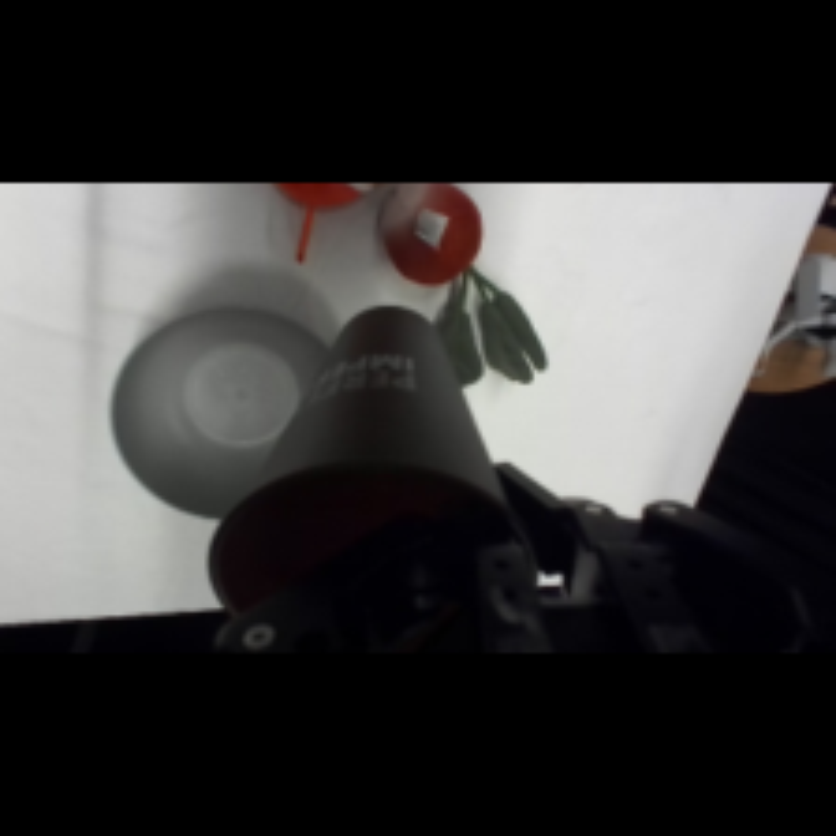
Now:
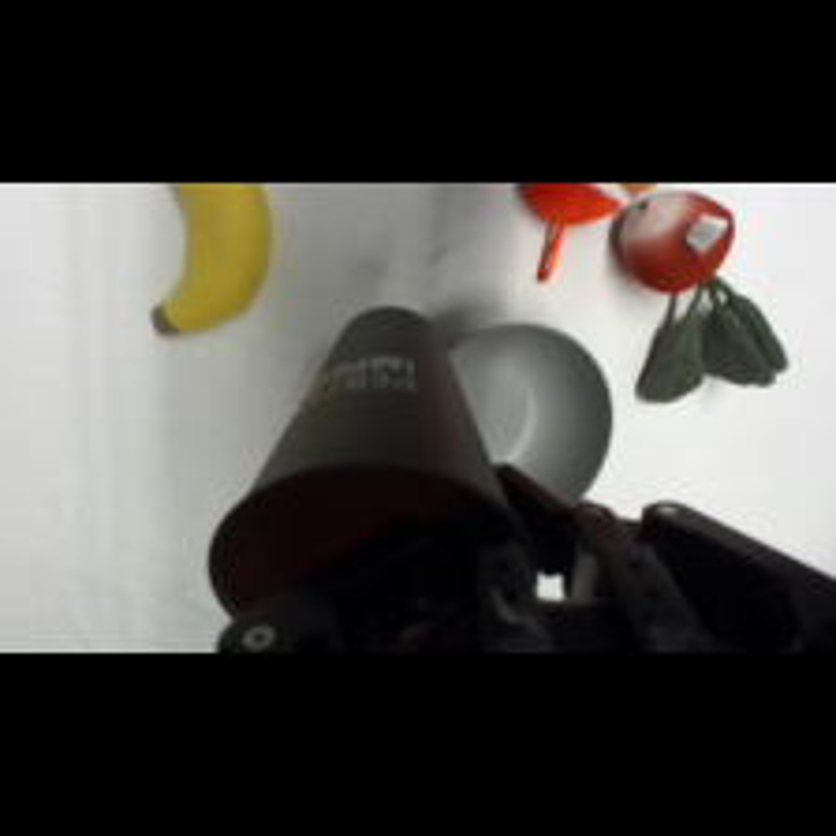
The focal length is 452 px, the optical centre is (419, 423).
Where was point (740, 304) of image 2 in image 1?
[502, 300]
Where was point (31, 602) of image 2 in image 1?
out of view
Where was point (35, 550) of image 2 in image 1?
out of view
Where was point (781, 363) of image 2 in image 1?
[541, 362]
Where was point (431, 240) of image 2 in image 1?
[165, 207]
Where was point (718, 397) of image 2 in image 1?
[507, 390]
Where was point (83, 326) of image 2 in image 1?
out of view
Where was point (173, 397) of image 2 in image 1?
out of view
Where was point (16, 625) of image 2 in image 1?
out of view
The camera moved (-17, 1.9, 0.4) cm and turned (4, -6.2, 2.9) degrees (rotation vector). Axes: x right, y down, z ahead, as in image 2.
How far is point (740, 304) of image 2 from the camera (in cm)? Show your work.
Match in image 1: (502, 300)
Lens distortion: small
Corrected for the turn = (502, 300) rotated by (-4, 6.2, -2.9) degrees = (546, 325)
Shift in x = 546 - 740 = -194 px
Pixels from centre = 546 - 419 = 127 px
Depth = (focal length × move right - pixels from centre × move ahead) / shift = (452 × (-17) - 127 × 0.4) / (-194) = (-7684 - 50.8) / (-194) = -7734.8 / (-194) = 39.9 cm
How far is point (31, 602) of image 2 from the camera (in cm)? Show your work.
Match in image 1: out of view, so can't triangulate
Depth by eye ≈ 36.8 cm
